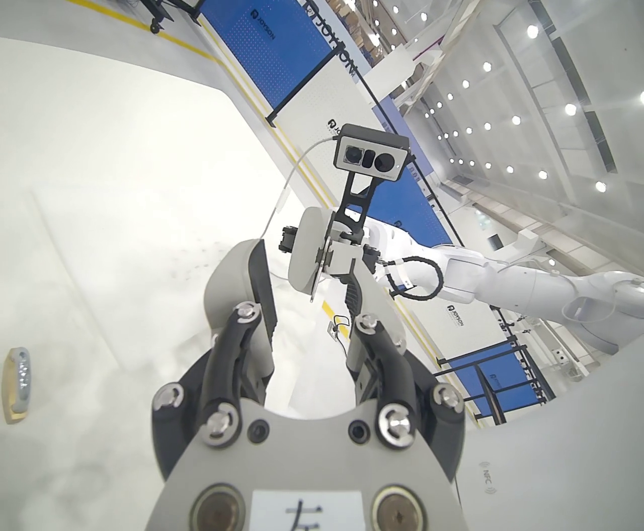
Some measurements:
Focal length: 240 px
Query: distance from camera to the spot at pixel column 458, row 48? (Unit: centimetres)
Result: 562.6
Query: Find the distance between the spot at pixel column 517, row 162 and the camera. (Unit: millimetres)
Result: 5862
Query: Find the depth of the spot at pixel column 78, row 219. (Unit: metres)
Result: 0.228
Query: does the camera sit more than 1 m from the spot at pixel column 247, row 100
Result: Yes.
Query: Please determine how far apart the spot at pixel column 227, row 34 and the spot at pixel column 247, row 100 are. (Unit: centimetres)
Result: 72.0
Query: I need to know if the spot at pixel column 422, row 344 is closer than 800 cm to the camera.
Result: Yes.
